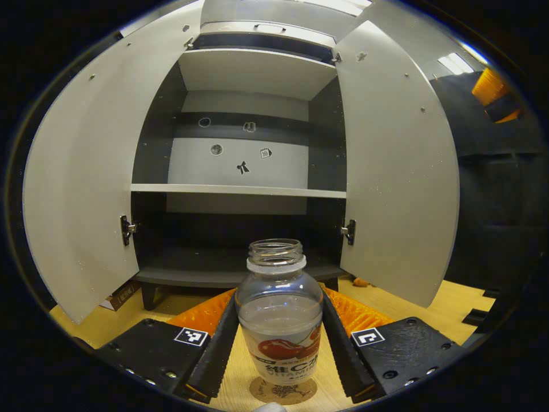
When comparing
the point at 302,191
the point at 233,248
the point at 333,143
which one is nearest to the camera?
the point at 302,191

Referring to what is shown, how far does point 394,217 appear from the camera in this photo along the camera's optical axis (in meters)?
0.254

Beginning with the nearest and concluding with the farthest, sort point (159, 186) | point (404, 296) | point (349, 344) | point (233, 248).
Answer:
point (349, 344) → point (404, 296) → point (159, 186) → point (233, 248)

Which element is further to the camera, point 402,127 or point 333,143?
point 333,143

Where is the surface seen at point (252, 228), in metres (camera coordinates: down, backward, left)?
(0.081, -0.597, 0.072)

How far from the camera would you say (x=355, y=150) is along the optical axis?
35.3 cm

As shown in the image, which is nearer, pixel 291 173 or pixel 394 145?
pixel 394 145

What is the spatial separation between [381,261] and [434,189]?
16.8 cm

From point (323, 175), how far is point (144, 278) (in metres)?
0.545

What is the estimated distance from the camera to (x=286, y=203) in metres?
0.615

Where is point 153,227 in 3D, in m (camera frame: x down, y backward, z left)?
(0.062, -0.416, 0.325)

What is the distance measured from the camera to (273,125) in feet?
1.946

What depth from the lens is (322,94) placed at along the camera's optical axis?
0.508 meters

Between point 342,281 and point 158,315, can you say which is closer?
point 158,315

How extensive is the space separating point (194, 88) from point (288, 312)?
2.438ft

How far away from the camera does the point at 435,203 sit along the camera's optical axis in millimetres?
181

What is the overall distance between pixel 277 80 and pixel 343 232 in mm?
565

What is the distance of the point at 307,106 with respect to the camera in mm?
617

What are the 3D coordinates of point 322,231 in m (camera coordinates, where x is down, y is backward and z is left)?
(0.079, -0.492, -0.132)

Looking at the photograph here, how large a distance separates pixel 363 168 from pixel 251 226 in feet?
1.312

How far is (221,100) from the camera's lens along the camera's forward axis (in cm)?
53.4

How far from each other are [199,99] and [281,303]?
27.66 inches

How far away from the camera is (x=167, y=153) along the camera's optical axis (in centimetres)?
48.3
